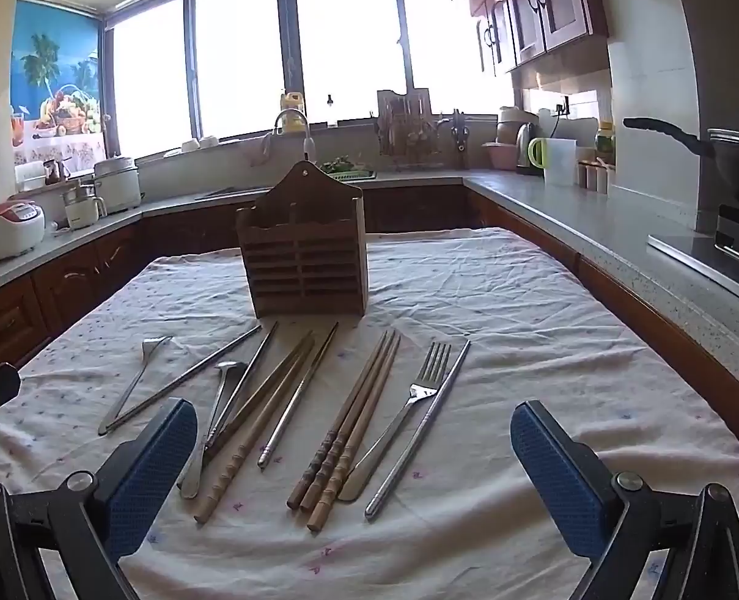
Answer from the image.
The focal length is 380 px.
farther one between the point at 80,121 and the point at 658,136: the point at 80,121
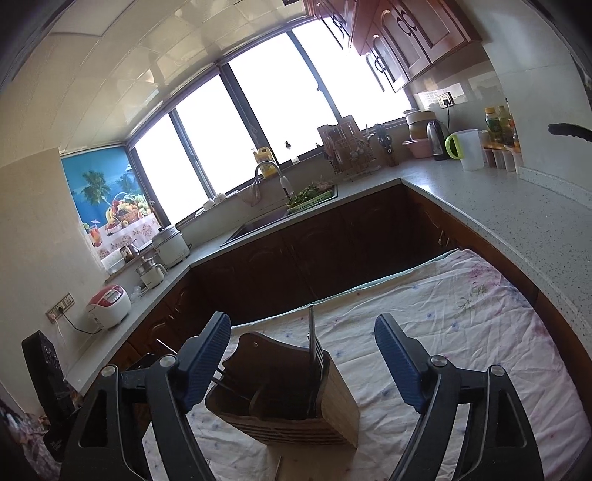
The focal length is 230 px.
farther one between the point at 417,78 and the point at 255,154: the point at 255,154
